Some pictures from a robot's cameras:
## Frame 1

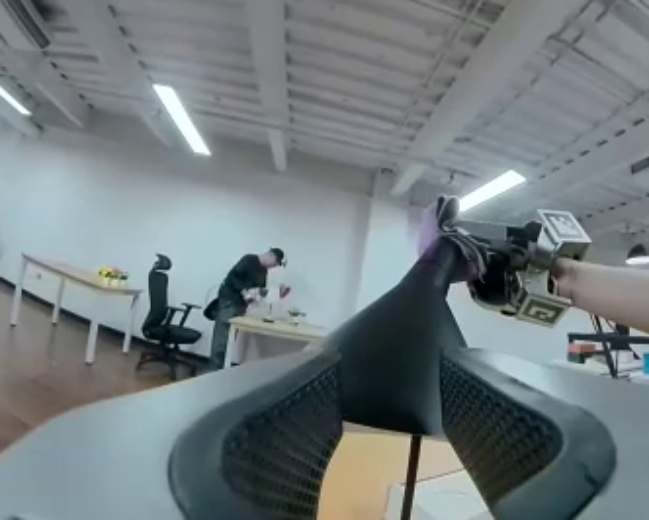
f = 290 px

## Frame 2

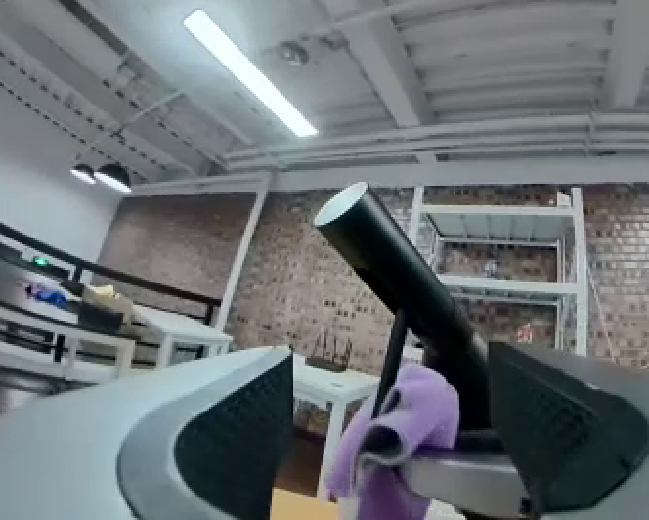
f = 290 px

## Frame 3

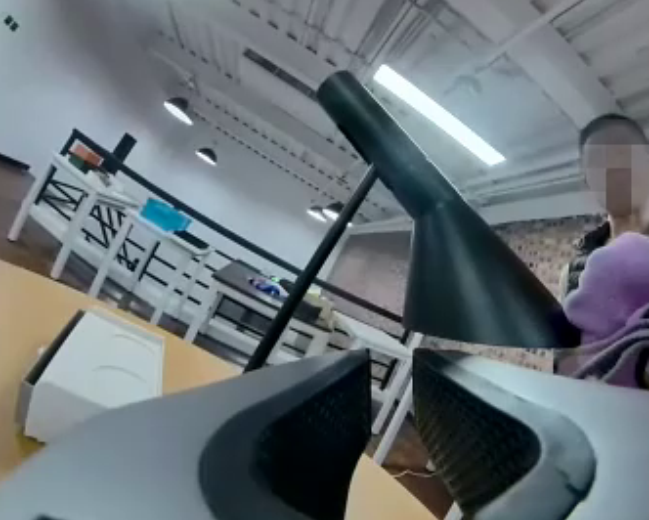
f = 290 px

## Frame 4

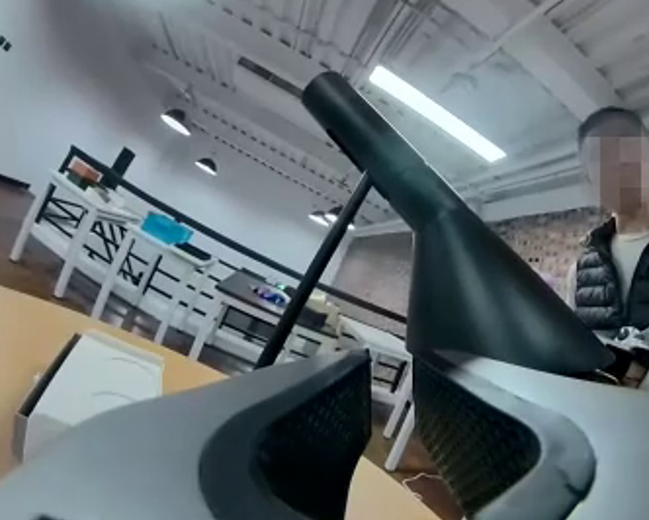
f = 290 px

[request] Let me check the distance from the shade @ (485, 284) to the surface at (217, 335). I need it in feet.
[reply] 9.3 feet
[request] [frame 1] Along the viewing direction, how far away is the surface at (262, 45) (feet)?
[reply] 5.8 feet
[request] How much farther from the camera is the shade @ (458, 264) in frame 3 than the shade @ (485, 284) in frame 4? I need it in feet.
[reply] 0.1 feet
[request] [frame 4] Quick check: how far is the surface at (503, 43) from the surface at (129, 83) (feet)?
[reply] 17.3 feet
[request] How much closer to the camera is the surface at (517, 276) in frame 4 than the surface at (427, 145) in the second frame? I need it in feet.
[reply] 6.3 feet
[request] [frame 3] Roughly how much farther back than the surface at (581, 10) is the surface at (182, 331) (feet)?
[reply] 5.4 feet
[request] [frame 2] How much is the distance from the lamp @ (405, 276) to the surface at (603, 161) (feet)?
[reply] 8.5 feet
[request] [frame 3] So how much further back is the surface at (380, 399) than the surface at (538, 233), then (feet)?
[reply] 2.6 feet
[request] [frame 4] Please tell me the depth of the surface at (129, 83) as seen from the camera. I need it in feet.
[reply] 13.0 feet
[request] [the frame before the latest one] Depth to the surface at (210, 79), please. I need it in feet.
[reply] 12.8 feet
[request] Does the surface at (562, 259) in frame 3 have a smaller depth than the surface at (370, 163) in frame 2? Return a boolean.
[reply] true
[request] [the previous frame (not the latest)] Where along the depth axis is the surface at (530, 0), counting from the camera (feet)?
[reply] 3.4 feet
